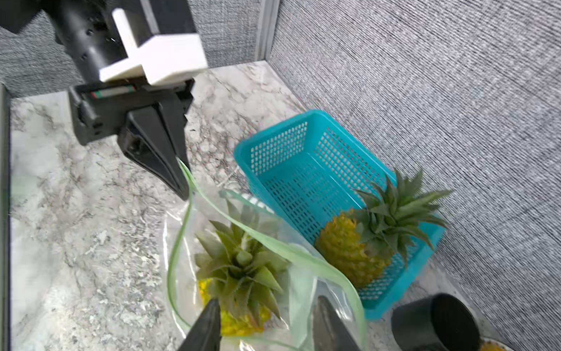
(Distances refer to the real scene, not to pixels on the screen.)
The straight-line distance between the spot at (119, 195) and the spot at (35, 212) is 14 centimetres.
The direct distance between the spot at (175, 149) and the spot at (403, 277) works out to 38 centimetres.
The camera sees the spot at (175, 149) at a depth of 21 centimetres.
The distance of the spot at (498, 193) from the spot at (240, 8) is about 80 centimetres.
